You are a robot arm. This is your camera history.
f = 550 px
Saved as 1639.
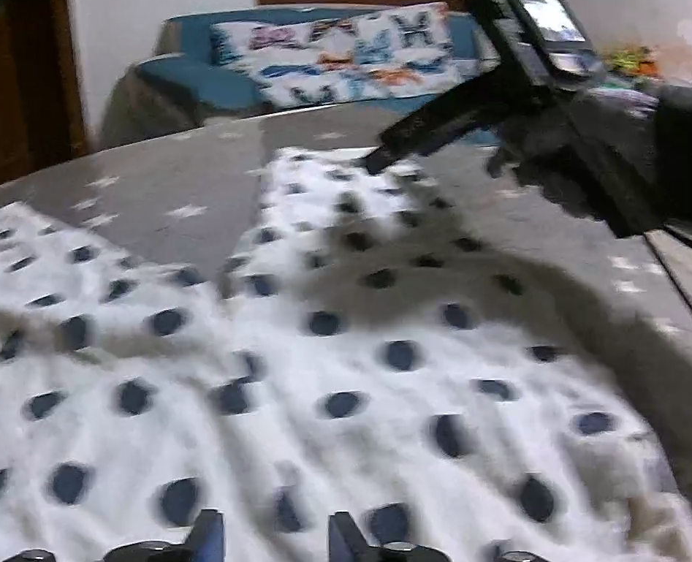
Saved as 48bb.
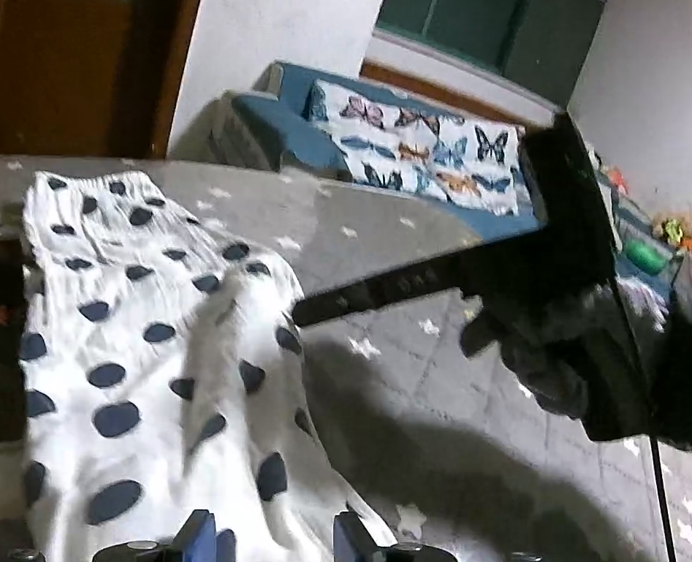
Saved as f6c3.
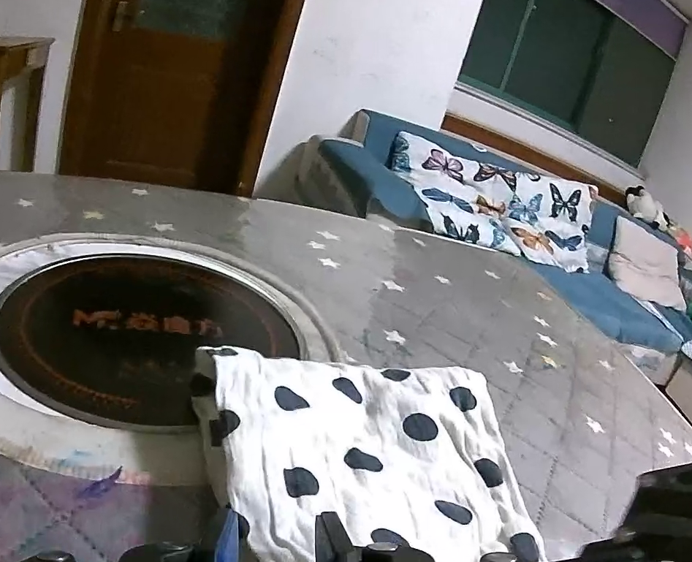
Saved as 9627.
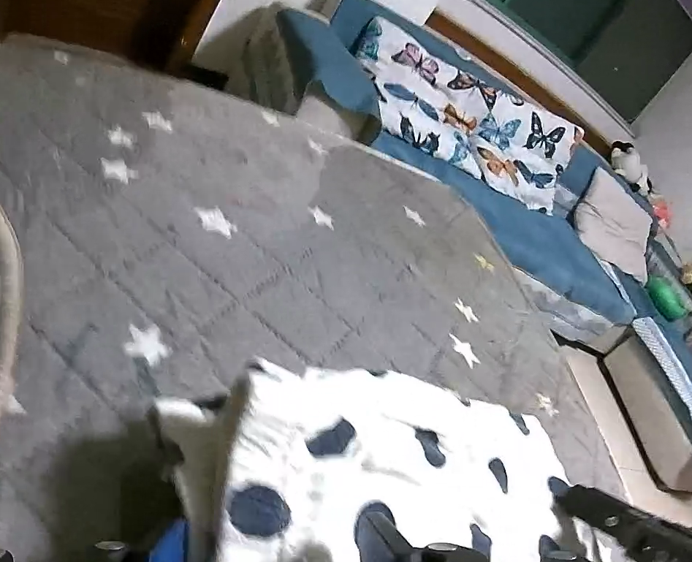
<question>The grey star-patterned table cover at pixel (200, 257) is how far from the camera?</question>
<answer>305 millimeters.</answer>
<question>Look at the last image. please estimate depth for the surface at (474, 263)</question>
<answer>527 millimeters.</answer>
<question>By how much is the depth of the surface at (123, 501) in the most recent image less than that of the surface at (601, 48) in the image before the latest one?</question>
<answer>3001 millimeters.</answer>
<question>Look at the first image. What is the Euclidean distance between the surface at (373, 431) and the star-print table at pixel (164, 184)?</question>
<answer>330 millimeters.</answer>
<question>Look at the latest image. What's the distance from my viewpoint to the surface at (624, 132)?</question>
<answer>3132 millimeters.</answer>
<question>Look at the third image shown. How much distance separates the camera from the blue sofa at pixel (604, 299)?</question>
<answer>2301 millimeters.</answer>
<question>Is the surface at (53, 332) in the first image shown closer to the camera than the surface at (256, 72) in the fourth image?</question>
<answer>Yes.</answer>
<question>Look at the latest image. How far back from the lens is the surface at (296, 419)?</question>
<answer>178 millimeters.</answer>
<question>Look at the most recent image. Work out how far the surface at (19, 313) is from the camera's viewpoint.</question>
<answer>211 millimeters.</answer>
